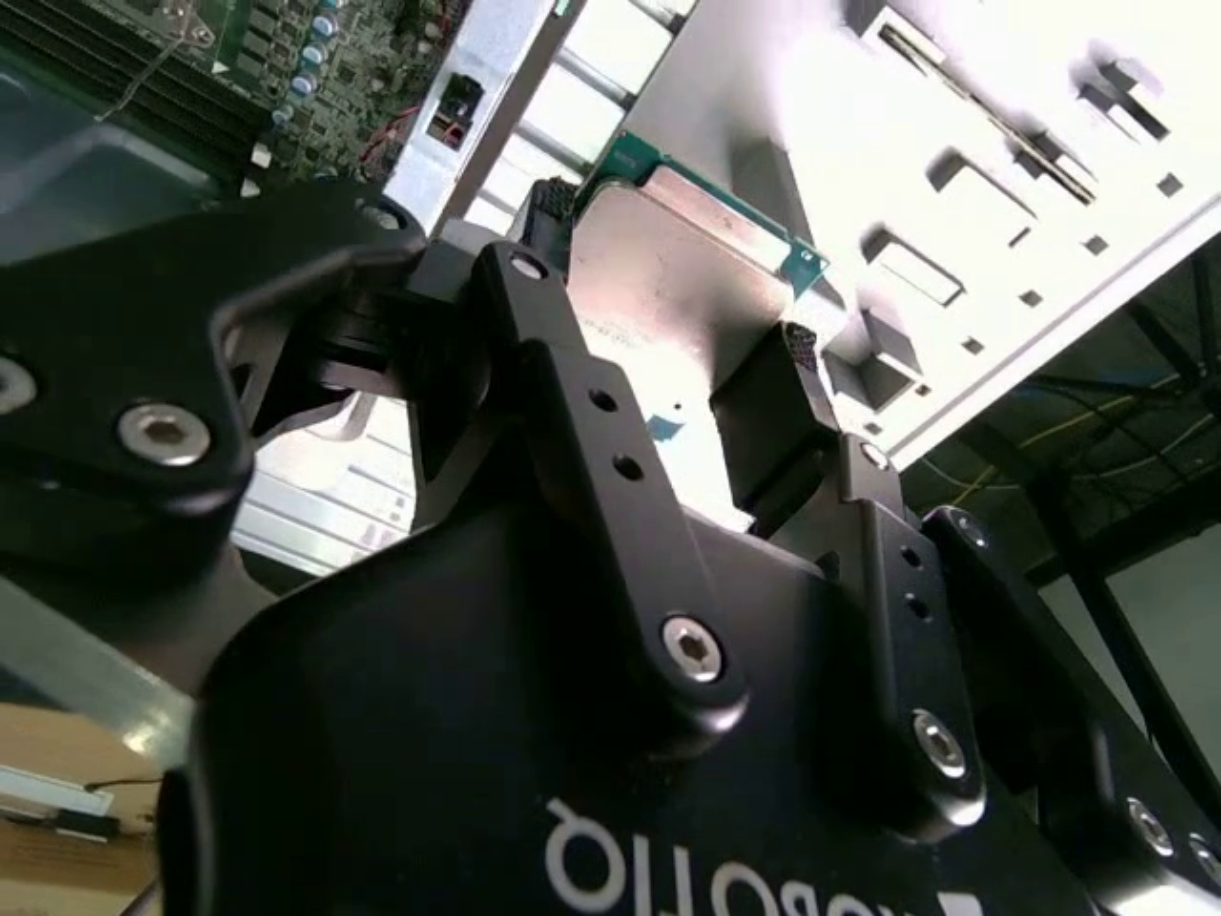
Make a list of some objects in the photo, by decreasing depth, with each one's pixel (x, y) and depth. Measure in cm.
- white metal panel: [863, 130], 35.9 cm
- green circuit board: [329, 77], 33.7 cm
- white metal panel: [493, 41], 18.9 cm
- green circuit board: [630, 157], 13.4 cm

